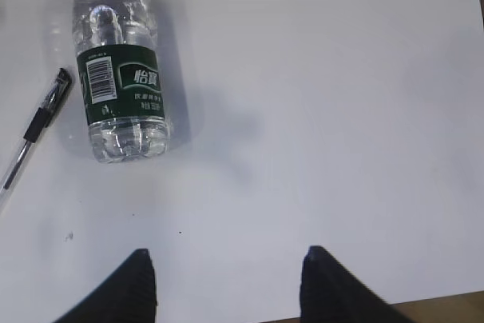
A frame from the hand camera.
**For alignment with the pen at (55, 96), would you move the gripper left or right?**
My answer: left.

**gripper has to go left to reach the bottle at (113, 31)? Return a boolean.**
True

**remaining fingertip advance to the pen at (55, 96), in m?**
0.241 m in the pointing direction.

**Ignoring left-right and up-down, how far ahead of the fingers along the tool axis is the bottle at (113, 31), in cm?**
The bottle at (113, 31): 21.2 cm.

